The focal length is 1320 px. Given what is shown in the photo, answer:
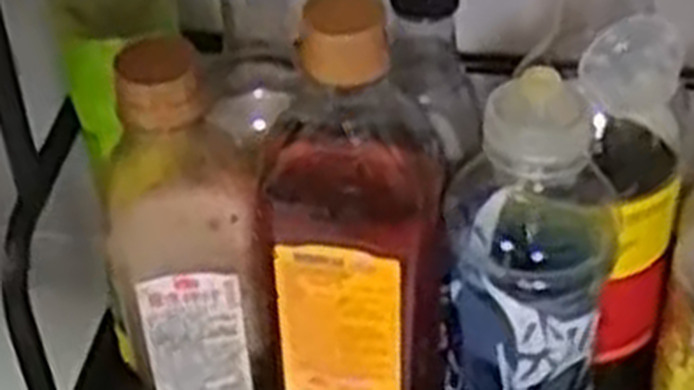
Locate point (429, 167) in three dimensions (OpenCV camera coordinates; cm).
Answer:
(3.5, -1.2, 56.4)

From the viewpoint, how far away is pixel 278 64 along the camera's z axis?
0.623m

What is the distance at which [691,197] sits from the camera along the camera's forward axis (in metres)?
0.596

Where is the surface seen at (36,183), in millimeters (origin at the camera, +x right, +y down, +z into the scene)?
(-145, -5, 610)

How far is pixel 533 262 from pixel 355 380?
119 mm

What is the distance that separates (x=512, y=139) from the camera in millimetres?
493

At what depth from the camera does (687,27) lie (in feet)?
2.015

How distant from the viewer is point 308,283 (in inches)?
21.97

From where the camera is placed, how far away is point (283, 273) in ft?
1.826

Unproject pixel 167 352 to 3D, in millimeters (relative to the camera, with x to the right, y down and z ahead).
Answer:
(-80, 70, 593)

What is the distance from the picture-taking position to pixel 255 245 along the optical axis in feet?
1.842

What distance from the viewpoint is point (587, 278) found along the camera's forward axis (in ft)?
1.713

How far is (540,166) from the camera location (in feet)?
1.642

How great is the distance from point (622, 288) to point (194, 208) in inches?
7.74
